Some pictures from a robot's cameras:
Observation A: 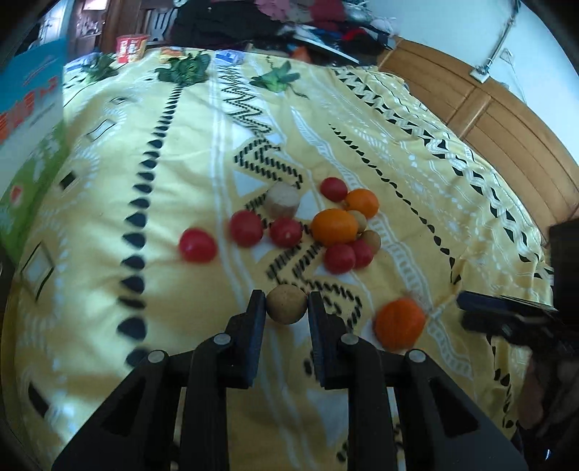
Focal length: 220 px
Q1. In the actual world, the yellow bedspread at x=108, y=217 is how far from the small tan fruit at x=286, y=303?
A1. 14.4 cm

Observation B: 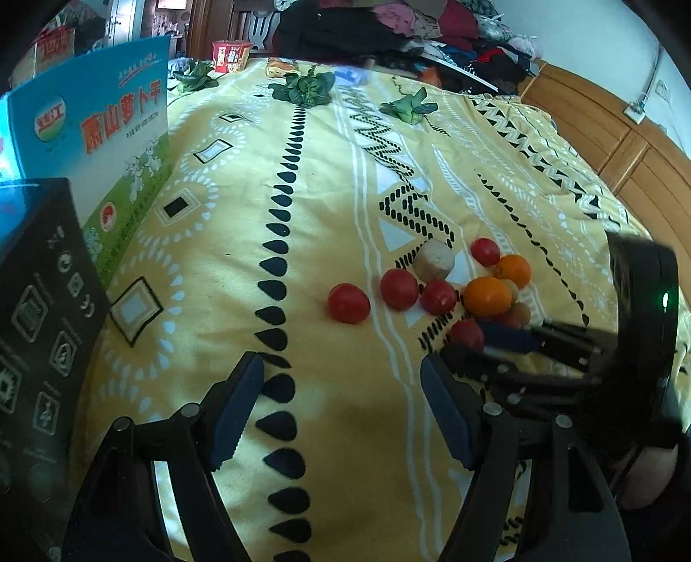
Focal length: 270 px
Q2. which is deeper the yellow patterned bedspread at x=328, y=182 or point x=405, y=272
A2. The yellow patterned bedspread at x=328, y=182

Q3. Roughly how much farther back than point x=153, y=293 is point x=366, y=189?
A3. 12.0 cm

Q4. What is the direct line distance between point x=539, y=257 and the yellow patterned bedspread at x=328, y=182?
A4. 26.2 cm

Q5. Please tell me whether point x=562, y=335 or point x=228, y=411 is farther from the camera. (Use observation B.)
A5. Point x=562, y=335

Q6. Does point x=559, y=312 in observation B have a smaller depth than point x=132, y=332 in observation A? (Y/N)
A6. N

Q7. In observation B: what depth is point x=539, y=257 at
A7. 26.0 cm

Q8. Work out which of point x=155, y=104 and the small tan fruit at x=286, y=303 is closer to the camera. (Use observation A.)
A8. The small tan fruit at x=286, y=303

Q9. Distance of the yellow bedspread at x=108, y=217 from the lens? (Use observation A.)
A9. 12.6 cm

